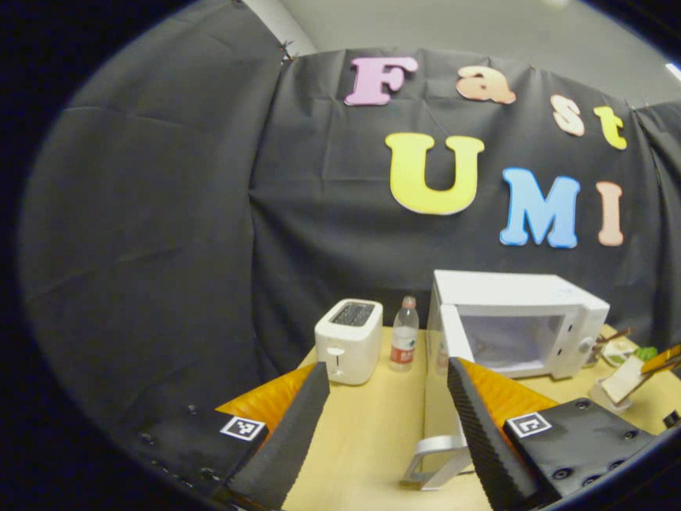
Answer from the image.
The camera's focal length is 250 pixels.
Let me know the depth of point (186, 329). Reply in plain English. Along the camera's viewing axis, point (186, 329) is 65 centimetres out.
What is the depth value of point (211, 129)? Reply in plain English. The estimated depth of point (211, 129) from the camera is 64 centimetres.
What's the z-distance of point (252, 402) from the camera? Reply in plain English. Looking through the camera, point (252, 402) is about 10 centimetres away.
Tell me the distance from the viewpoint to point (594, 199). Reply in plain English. In this image, the depth of point (594, 199) is roughly 59 centimetres.
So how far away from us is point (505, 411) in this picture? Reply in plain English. The distance from the camera to point (505, 411) comes out to 7 centimetres.
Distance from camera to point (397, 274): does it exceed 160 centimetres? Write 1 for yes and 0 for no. 0
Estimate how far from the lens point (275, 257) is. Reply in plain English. Point (275, 257) is at a depth of 92 centimetres.
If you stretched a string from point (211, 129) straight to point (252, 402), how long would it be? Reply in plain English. Measured point to point, point (211, 129) and point (252, 402) are 86 centimetres apart.
